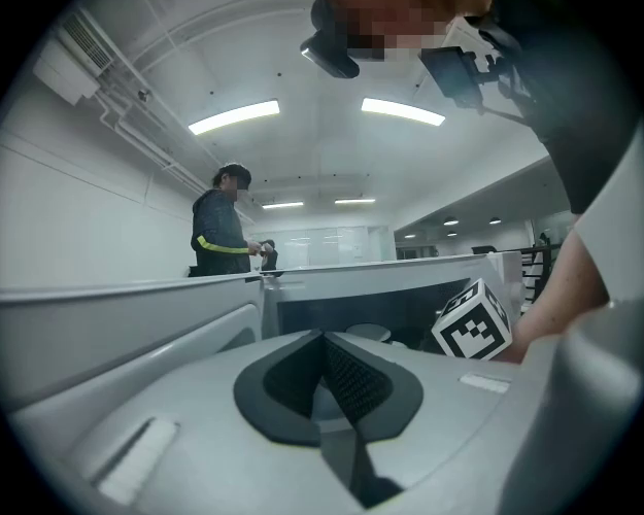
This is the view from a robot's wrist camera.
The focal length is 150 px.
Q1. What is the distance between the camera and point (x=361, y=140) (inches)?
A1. ~120.9in

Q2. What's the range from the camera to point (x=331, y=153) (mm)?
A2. ~3560mm

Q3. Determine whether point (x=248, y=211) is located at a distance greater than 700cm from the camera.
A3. no

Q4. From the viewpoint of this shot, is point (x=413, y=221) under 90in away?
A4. no

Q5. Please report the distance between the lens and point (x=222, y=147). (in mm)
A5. ~2788mm

